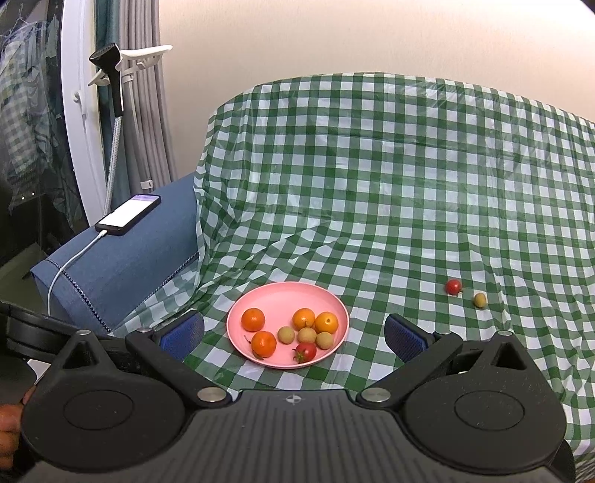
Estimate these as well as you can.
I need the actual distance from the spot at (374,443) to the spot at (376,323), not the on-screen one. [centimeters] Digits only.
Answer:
43.5
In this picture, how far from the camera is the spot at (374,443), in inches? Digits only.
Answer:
1.6
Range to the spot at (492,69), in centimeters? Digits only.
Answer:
59.8
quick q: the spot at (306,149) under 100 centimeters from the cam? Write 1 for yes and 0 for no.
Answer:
1
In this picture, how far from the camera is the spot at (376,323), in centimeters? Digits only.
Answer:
44.8
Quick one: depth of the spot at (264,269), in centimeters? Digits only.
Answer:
59.5
